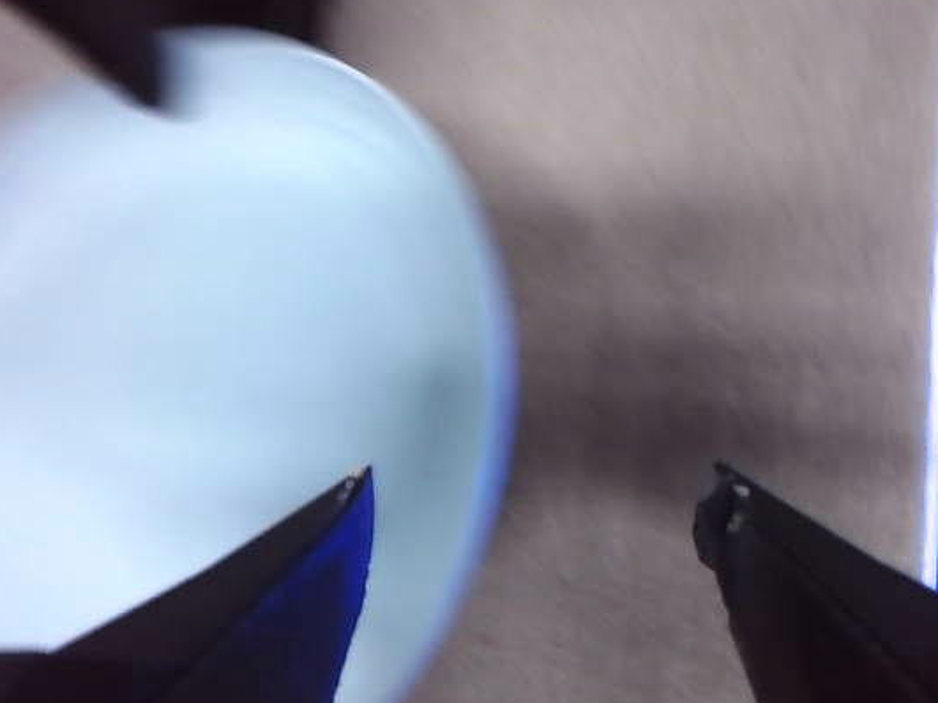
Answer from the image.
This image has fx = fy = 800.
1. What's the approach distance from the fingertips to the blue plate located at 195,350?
12.3 centimetres
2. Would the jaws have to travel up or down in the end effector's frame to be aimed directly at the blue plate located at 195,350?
Down
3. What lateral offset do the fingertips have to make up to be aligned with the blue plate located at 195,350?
Left by 11.0 centimetres
